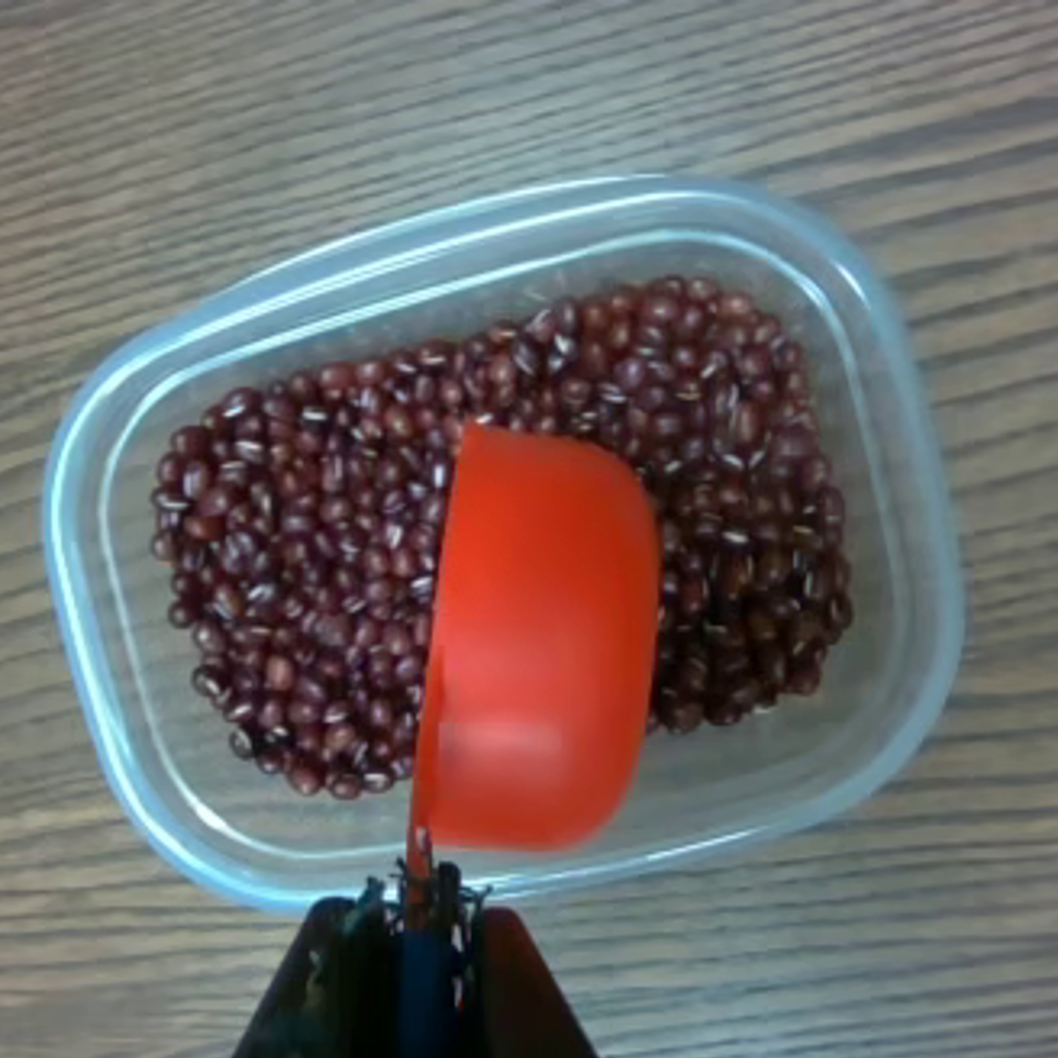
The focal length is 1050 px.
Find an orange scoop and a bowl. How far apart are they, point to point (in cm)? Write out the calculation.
Orange scoop: at (546, 569), depth ≈ 13.4 cm
Bowl: at (440, 272), depth ≈ 18.5 cm
Offset in the image plane ≈ 5.5 cm
Depth offset = 18.5 − 13.4 = 5.1 cm
Straight-line distance = √(offset in the image plane² + depth offset²) = √(5.5² + 5.1²) = 7.5 cm
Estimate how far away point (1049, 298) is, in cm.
22.8
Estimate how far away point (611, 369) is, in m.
0.208
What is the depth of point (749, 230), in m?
0.172
